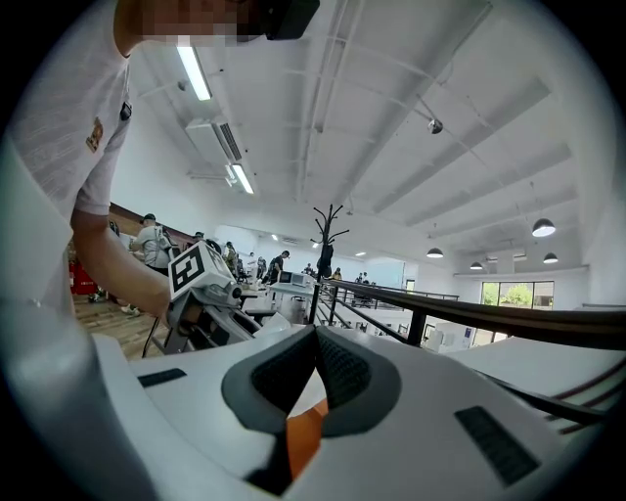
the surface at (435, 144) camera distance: 2.30 meters
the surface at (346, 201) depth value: 5.26 meters
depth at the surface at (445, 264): 6.10 meters
